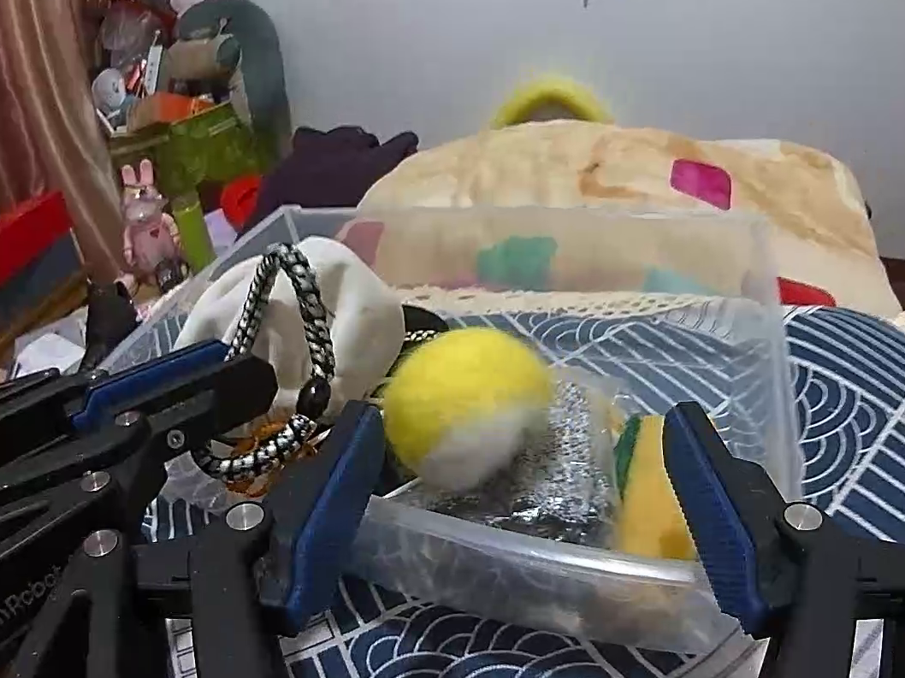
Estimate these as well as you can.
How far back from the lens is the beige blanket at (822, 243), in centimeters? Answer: I'd estimate 59.0cm.
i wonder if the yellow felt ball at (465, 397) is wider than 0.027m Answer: Yes
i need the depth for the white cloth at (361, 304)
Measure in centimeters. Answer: It's about 17.5cm away.
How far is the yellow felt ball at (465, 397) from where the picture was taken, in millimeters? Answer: Approximately 139mm.
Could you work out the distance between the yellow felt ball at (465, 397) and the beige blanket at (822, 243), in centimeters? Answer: Looks like 60.6cm.
